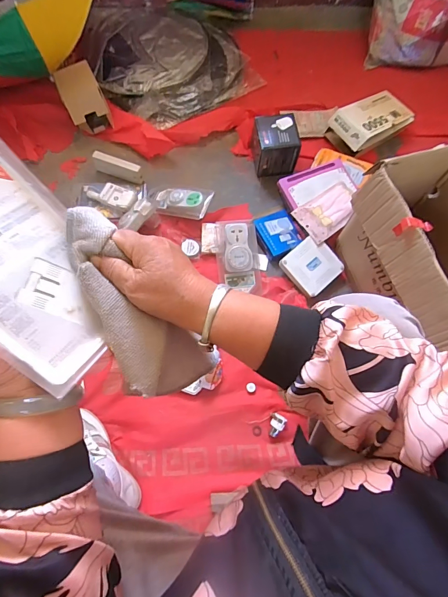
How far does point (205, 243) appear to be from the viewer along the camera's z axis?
36.14 inches

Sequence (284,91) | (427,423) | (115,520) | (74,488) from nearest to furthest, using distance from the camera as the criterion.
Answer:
1. (427,423)
2. (74,488)
3. (115,520)
4. (284,91)

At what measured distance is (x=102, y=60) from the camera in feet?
3.673

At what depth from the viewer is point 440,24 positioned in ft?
3.769

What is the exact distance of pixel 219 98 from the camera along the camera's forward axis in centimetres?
112.5

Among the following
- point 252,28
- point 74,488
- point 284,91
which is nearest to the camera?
point 74,488

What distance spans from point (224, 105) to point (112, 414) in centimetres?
96.3

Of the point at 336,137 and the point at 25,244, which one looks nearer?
the point at 25,244

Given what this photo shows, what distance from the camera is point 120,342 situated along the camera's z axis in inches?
11.24

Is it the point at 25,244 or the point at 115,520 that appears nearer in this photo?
the point at 25,244

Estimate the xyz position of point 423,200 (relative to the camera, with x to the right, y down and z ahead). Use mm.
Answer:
(488, -240, 841)

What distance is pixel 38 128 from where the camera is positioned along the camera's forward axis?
1.016 metres

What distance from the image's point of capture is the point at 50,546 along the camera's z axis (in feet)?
0.796

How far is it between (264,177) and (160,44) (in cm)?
58.7

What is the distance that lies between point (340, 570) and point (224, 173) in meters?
0.994

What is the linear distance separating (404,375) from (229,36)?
1.403 metres

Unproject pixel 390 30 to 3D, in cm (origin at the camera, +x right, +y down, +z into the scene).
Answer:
(57.4, -92.3, 118.5)

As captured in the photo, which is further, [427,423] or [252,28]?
[252,28]

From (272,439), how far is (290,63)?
1228mm

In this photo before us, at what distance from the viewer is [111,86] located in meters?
1.087

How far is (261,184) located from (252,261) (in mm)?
274

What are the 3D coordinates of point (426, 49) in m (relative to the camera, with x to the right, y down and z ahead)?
(0.711, -0.874, 1.207)

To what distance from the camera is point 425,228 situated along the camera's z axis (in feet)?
2.009
